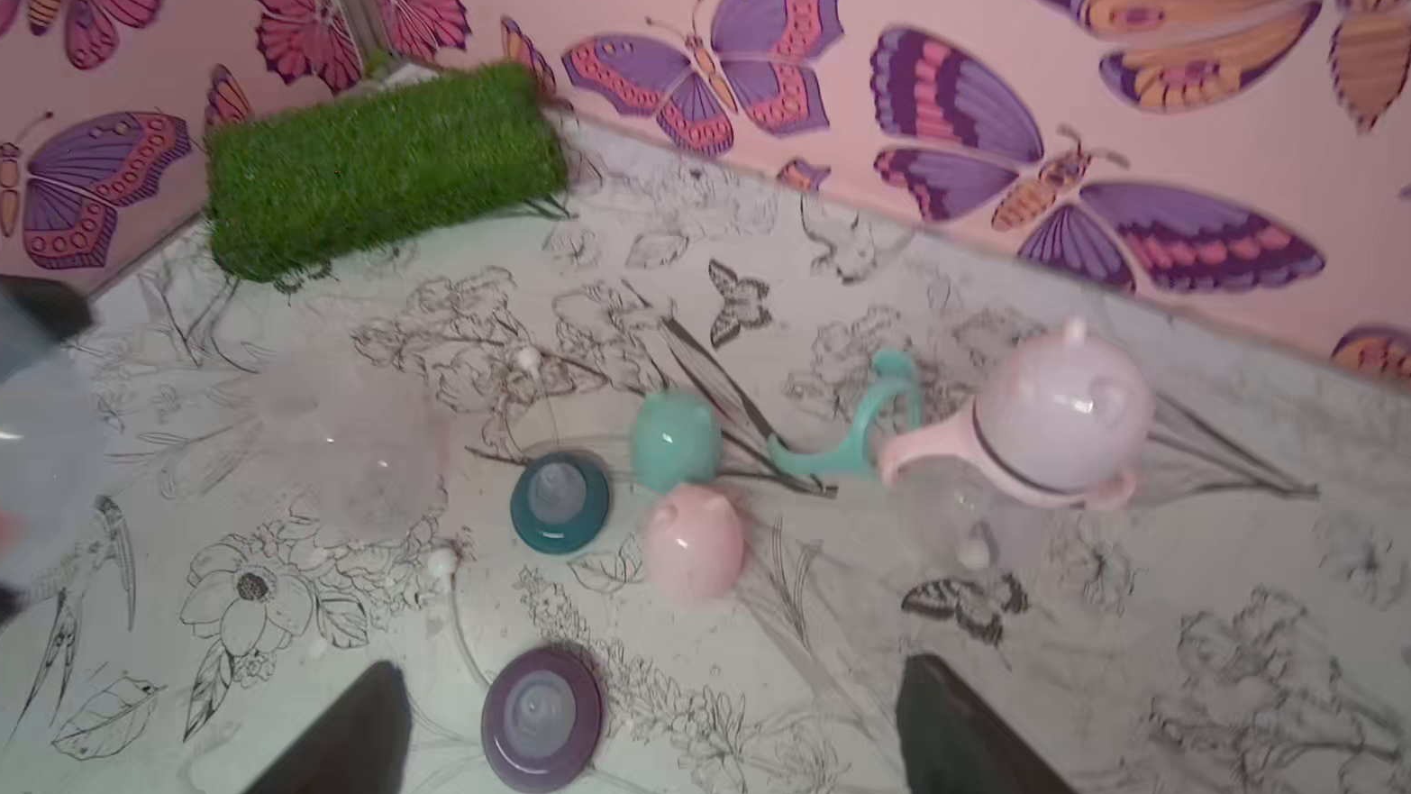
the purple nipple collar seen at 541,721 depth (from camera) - 33.3 cm
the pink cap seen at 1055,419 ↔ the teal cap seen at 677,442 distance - 21.9 cm
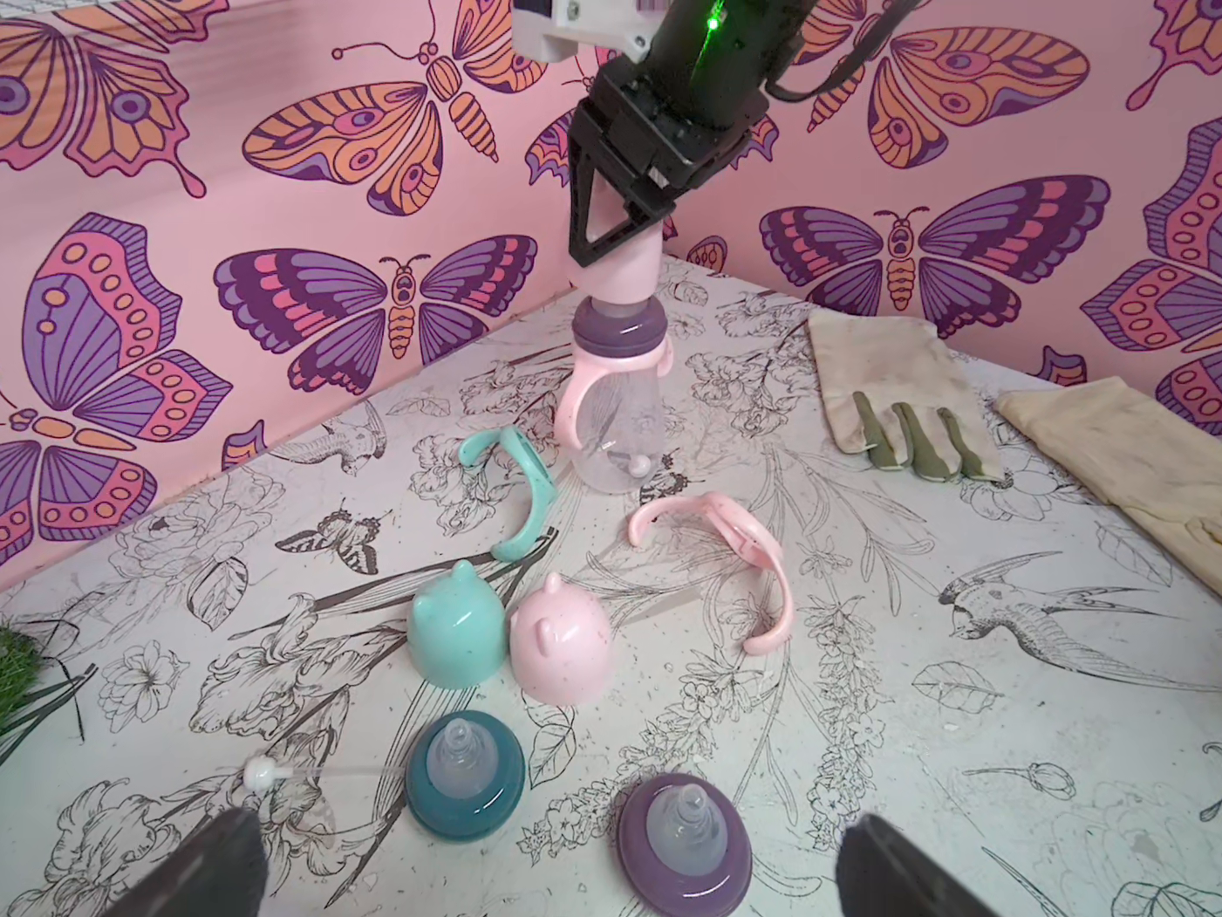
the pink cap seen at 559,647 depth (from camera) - 35.0 cm
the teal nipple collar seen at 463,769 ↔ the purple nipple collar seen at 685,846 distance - 11.9 cm
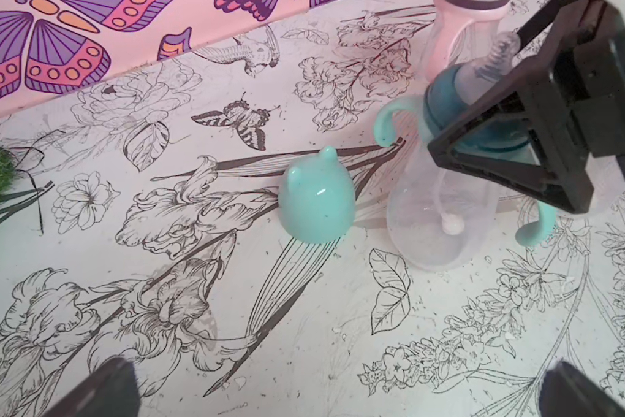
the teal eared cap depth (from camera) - 32.6 cm
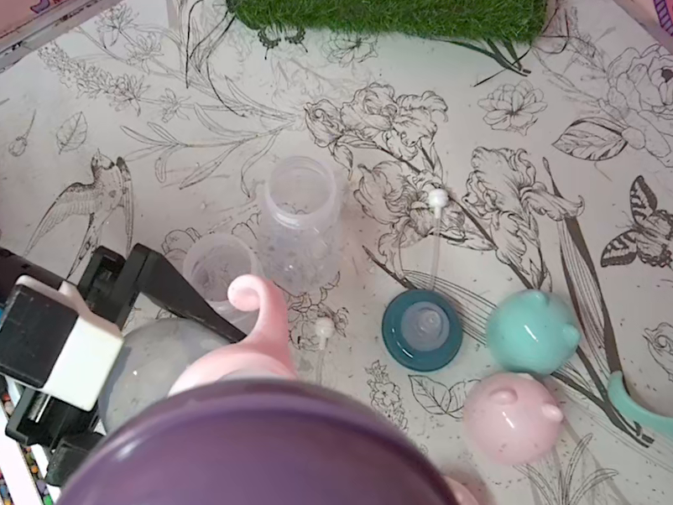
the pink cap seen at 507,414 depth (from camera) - 43.3 cm
